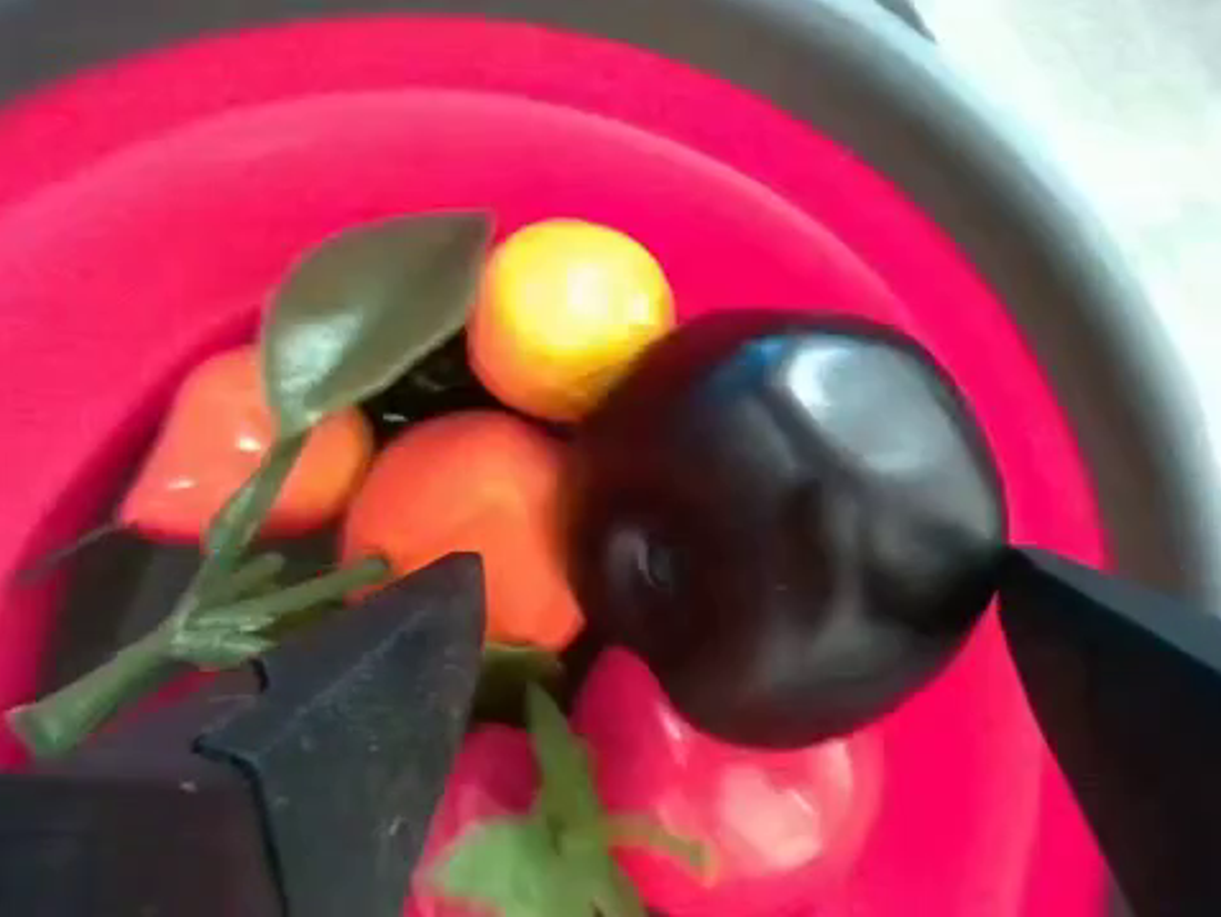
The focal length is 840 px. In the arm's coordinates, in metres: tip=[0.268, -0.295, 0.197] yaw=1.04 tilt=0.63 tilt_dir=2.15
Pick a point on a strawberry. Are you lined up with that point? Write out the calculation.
Strawberry: pixel (716, 790)
Going straight down, the gripper lands at: (766, 594)
Offset right in the image ≈ -0.001 m
Offset up in the image ≈ -0.028 m
Image right, in the arm's axes = (cos(yaw), sin(yaw)) = (cos(1.04), sin(1.04)) = (0.506, 0.862)
Image up, in the arm's axes = (-sin(yaw), cos(yaw)) = (-0.862, 0.506)
Move = offset right × image right + offset up × image up = -0.001 × (0.506, 0.862) + (-0.028) × (-0.862, 0.506) = (0.024, -0.015) m
New position = tip + move = (0.268, -0.295) + (0.024, -0.015) = (0.292, -0.310) m
Distance to move = √(0.024² + (-0.015)²) = 0.028 m
Lined up (within 0.02 m)? 0.028 ≥ 0.02, so no
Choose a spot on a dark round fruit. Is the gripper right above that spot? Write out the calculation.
Dark round fruit: pixel (795, 519)
Going straight down, the gripper lands at: (766, 594)
Offset right in the image ≈ -0.005 m (measured parallel to the ground, though from here the point appears right of the landing spot)
Offset up in the image ≈ 0.007 m
Image right, in the arm's axes = (cos(yaw), sin(yaw)) = (cos(1.04), sin(1.04)) = (0.506, 0.862)
Image up, in the arm's axes = (-sin(yaw), cos(yaw)) = (-0.862, 0.506)
Move = offset right × image right + offset up × image up = -0.005 × (0.506, 0.862) + 0.007 × (-0.862, 0.506) = (-0.009, -0.001) m
New position = tip + move = (0.268, -0.295) + (-0.009, -0.001) = (0.259, -0.296) m
Distance to move = √((-0.009)² + (-0.001)²) = 0.009 m
Lined up (within 0.02 m)? 0.009 < 0.02, so yes
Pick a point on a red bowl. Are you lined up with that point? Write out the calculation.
Red bowl: pixel (26, 279)
Going straight down, the gripper lands at: (766, 594)
Offset right in the image ≈ -0.092 m
Offset up in the image ≈ 0.036 m
Image right, in the arm's axes = (cos(yaw), sin(yaw)) = (cos(1.04), sin(1.04)) = (0.506, 0.862)
Image up, in the arm's axes = (-sin(yaw), cos(yaw)) = (-0.862, 0.506)
Move = offset right × image right + offset up × image up = -0.092 × (0.506, 0.862) + 0.036 × (-0.862, 0.506) = (-0.078, -0.061) m
New position = tip + move = (0.268, -0.295) + (-0.078, -0.061) = (0.190, -0.356) m
Distance to move = √((-0.078)² + (-0.061)²) = 0.099 m
Lined up (within 0.02 m)? 0.099 ≥ 0.02, so no
